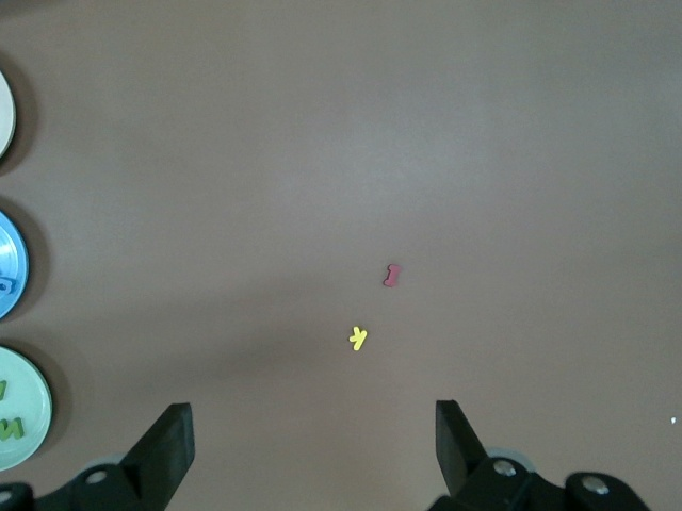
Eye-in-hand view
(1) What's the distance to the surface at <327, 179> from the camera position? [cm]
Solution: 60.8 centimetres
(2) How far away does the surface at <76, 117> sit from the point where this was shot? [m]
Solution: 0.589 metres
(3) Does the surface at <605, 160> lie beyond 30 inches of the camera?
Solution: no
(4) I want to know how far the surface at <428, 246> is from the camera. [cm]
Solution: 62.3 centimetres
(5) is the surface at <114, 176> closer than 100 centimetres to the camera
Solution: yes
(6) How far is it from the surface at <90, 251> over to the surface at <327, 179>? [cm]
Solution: 37.0 centimetres
